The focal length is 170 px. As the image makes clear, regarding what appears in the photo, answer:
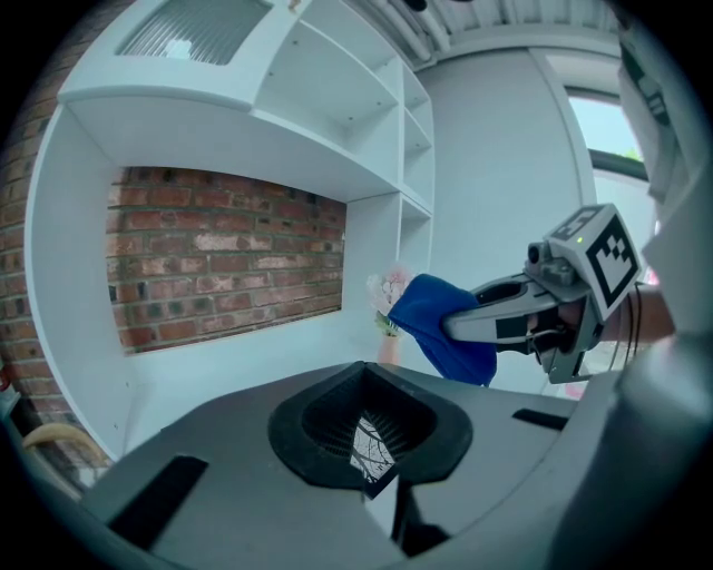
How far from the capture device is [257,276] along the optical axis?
47.8cm

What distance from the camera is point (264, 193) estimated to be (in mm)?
440

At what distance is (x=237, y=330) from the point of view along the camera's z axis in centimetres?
44.7

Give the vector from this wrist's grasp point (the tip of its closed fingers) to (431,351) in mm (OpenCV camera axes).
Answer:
(65, 16, 47)

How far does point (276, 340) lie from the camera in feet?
1.551

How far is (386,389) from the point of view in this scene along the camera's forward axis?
82mm

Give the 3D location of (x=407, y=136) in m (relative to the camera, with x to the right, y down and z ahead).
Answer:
(0.190, -0.590, 0.533)

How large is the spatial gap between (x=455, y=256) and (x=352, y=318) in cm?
70.9

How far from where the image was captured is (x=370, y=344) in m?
0.569

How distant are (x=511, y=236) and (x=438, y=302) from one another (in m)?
0.946

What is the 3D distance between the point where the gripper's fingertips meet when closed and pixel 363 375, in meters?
0.014

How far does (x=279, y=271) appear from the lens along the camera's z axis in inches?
20.85

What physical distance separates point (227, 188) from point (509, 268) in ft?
4.056

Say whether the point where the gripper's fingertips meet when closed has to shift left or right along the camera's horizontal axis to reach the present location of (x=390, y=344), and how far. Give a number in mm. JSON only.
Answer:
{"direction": "right", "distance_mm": 63}

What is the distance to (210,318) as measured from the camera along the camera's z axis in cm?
38.2

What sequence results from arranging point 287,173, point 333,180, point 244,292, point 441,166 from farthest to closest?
1. point 441,166
2. point 244,292
3. point 333,180
4. point 287,173

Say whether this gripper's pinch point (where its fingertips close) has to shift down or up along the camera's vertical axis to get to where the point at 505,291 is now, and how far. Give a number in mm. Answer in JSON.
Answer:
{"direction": "up", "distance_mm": 45}

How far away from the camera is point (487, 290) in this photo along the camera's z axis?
0.506ft

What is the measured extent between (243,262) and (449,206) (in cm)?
105.9

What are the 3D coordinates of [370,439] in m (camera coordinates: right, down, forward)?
(0.018, 0.266, 0.224)

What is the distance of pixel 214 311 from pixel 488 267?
120.7 centimetres

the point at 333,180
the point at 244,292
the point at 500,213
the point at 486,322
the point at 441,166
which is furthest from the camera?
the point at 441,166

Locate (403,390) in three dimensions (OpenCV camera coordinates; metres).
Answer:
(0.021, 0.051, 0.071)

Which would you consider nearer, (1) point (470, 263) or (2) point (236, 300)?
(2) point (236, 300)

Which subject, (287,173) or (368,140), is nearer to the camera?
(287,173)

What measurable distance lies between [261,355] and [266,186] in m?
0.518

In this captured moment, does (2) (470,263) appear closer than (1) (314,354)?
No
